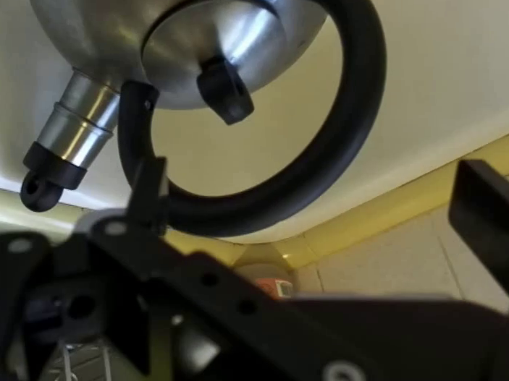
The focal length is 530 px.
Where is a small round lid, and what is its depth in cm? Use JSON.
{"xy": [182, 52], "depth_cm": 26.3}
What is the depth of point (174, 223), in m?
0.24
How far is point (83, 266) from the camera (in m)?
0.11
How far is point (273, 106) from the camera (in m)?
0.46
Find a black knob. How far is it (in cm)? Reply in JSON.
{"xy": [224, 91], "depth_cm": 25.3}
